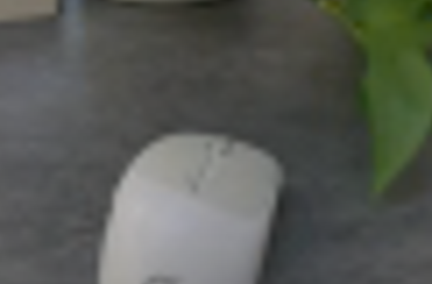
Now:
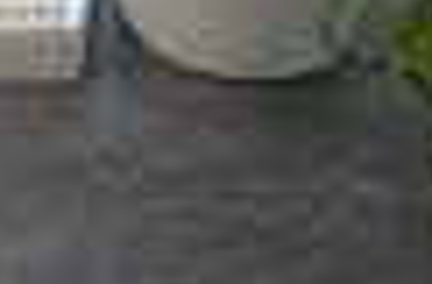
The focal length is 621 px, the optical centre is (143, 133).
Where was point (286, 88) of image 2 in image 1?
[203, 7]
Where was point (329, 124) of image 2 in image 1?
[234, 23]
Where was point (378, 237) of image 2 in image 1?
[271, 80]
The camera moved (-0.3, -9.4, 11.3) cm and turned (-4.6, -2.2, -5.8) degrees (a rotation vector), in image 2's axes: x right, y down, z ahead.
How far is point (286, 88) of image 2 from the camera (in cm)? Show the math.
Match in image 1: (203, 7)
Lens distortion: small
Without the rotation = (203, 7) rotated by (4.6, 2.2, 5.8) degrees = (244, -38)
Shift in y = -38 - 88 = -126 px
Pixels from centre = -38 - 133 = -171 px
Depth = (focal length × move down - pixels from centre × move ahead) / shift = (621 × (-9.4) - (-171) × 11.3) / (-126) = (-5837.4 - (-1932.3)) / (-126) = -3905.1 / (-126) = 31.0 cm
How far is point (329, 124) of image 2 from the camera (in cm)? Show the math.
Match in image 1: (234, 23)
Lens distortion: too large to triangulate
Depth ≈ 28.4 cm
